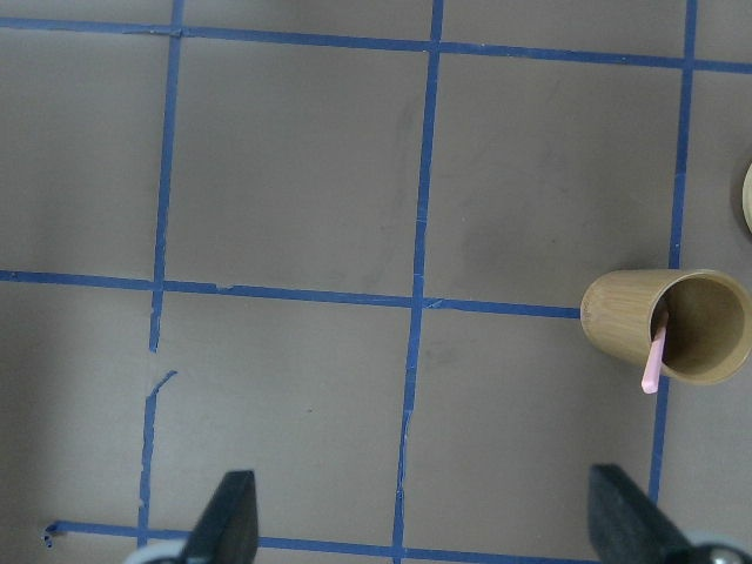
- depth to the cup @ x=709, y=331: 432 mm
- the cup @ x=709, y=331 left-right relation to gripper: Right
